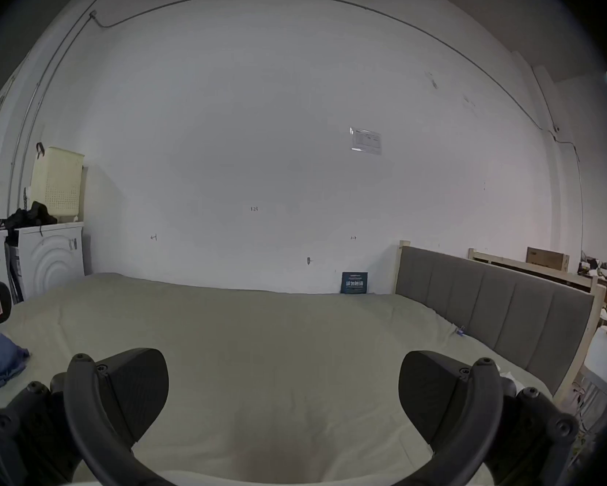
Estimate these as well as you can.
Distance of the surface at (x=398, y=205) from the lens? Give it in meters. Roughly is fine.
1.3 metres.
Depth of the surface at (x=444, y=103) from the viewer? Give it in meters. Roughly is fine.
1.3 metres.
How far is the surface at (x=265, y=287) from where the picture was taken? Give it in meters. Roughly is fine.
1.2 metres.
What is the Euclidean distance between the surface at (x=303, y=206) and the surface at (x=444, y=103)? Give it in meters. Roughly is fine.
1.6 metres.
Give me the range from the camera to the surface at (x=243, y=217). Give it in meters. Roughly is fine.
1.2 metres.
